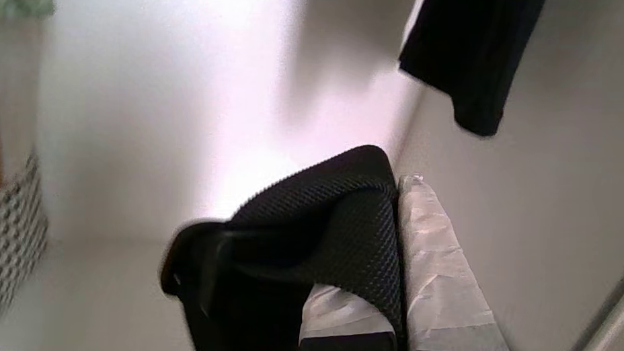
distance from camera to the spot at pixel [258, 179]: 28.8 inches
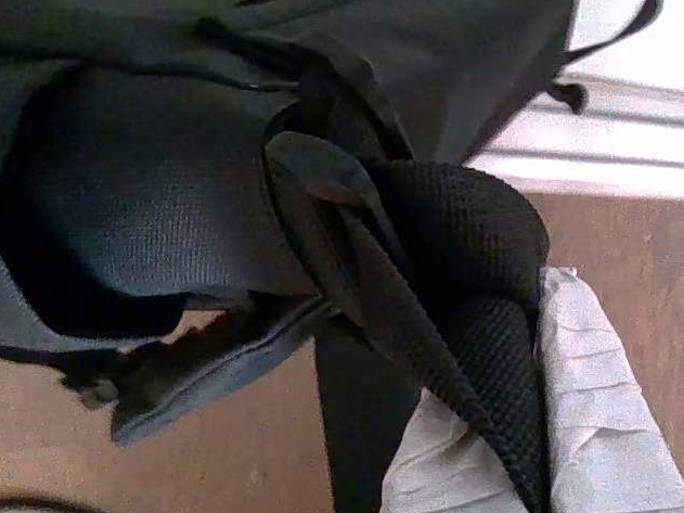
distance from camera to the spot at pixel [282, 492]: 25.6 inches
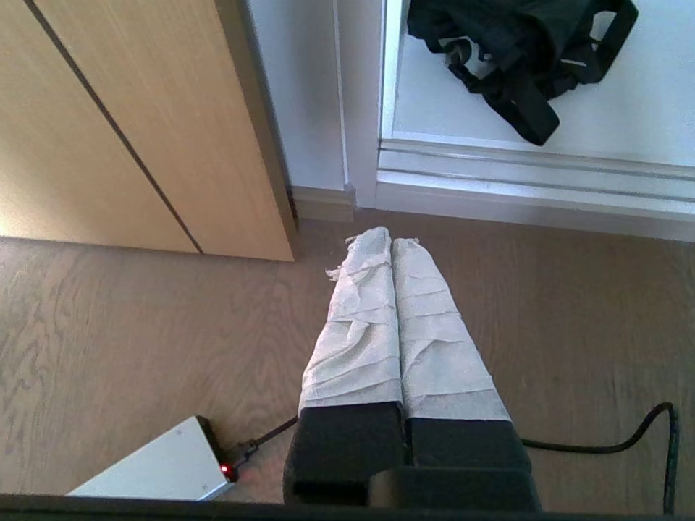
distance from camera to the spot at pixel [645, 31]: 34.4 inches
